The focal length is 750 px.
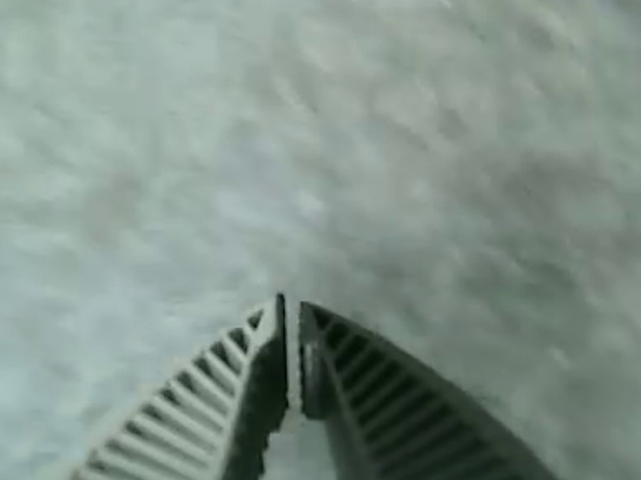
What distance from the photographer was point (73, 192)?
171mm

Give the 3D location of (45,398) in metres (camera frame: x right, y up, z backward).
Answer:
(-0.057, -0.033, -0.160)

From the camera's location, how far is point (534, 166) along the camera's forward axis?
0.17 meters

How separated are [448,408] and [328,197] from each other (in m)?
0.08

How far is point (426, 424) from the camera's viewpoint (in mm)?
100

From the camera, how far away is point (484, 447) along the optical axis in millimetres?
93

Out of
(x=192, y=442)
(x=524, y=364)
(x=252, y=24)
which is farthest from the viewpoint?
(x=252, y=24)

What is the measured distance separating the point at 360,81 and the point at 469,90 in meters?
0.03

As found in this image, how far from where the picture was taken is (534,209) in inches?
6.61

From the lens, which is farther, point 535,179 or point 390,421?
point 535,179

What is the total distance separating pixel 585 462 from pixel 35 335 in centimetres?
11.8

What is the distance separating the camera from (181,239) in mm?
168

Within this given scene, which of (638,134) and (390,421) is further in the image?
(638,134)

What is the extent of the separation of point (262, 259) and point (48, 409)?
0.05 meters

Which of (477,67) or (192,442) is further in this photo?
(477,67)

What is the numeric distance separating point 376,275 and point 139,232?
0.176 feet

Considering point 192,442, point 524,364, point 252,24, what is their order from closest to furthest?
point 192,442
point 524,364
point 252,24

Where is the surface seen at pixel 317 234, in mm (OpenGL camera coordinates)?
(-1, 1, -167)

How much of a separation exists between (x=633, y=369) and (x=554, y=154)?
5.0 cm

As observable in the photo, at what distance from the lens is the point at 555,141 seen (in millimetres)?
172

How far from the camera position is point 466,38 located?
179mm

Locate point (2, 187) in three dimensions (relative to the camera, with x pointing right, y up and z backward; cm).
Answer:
(-7.1, 1.2, -17.1)

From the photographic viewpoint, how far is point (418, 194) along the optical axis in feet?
0.56
